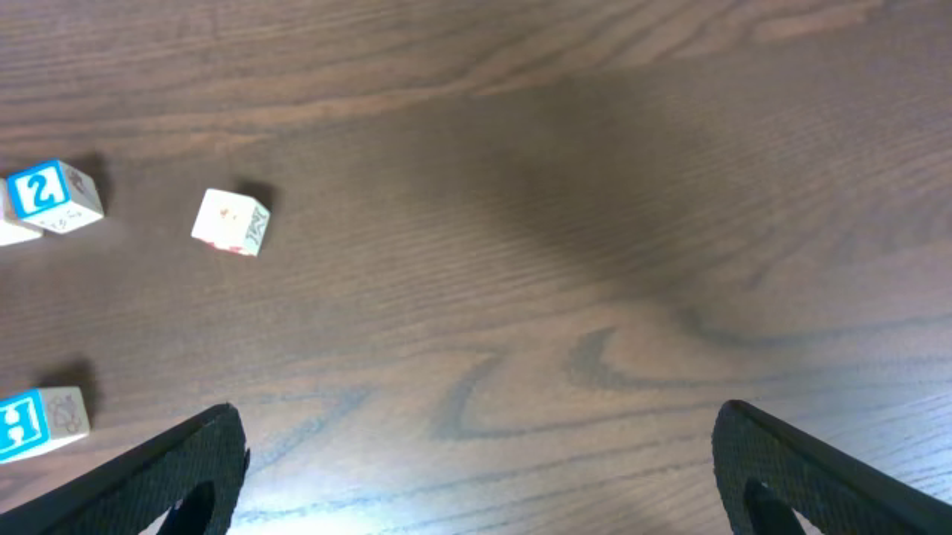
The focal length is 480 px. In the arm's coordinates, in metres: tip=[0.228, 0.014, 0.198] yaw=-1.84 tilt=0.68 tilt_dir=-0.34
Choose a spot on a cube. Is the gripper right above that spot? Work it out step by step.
Cube: at (45, 421)
Going straight down, the gripper lands at: (454, 405)
Gap right in the image ≈ -0.217 m
Gap up in the image ≈ -0.008 m
Image right, in the arm's axes = (cos(yaw), sin(yaw)) = (cos(-1.84), sin(-1.84)) = (-0.266, -0.964)
Image up, in the arm's axes = (-sin(yaw), cos(yaw)) = (0.964, -0.266)
Move = gap right × image right + gap up × image up = -0.217 × (-0.266, -0.964) + (-0.008) × (0.964, -0.266) = (0.050, 0.211) m
Target = tip + move = (0.228, 0.014) + (0.050, 0.211) = (0.278, 0.225) m
Distance to move = √(0.050² + 0.211²) = 0.217 m
Lined up (within 0.02 m)? 0.217 ≥ 0.02, so no
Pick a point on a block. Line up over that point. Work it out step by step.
Block: at (54, 198)
Going straight down, the gripper lands at: (454, 405)
Gap right in the image ≈ -0.235 m
Gap up in the image ≈ 0.116 m
Image right, in the arm's axes = (cos(yaw), sin(yaw)) = (cos(-1.84), sin(-1.84)) = (-0.266, -0.964)
Image up, in the arm's axes = (-sin(yaw), cos(yaw)) = (0.964, -0.266)
Move = gap right × image right + gap up × image up = -0.235 × (-0.266, -0.964) + 0.116 × (0.964, -0.266) = (0.174, 0.196) m
Target = tip + move = (0.228, 0.014) + (0.174, 0.196) = (0.402, 0.210) m
Distance to move = √(0.174² + 0.196²) = 0.262 m
Lined up already (within 0.02 m)? 0.262 ≥ 0.02, so no
